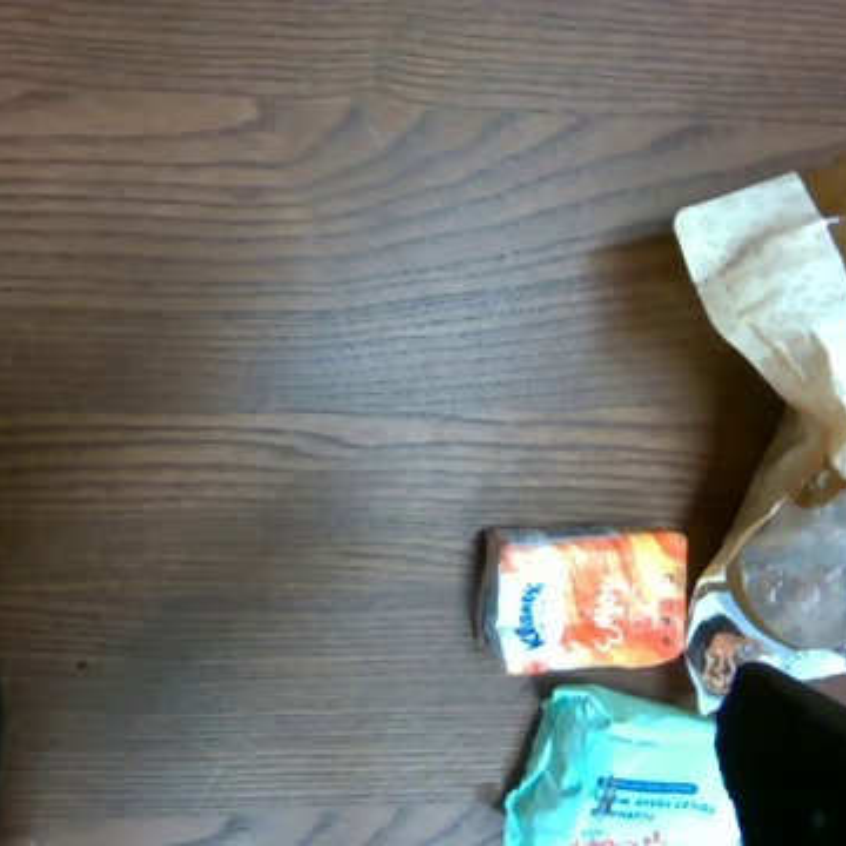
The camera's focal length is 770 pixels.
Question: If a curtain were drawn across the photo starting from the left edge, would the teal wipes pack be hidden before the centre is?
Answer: no

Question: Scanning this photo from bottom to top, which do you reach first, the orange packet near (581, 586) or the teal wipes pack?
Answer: the teal wipes pack

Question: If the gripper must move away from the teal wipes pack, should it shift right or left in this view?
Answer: left

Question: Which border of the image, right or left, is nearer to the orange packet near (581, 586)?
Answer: right

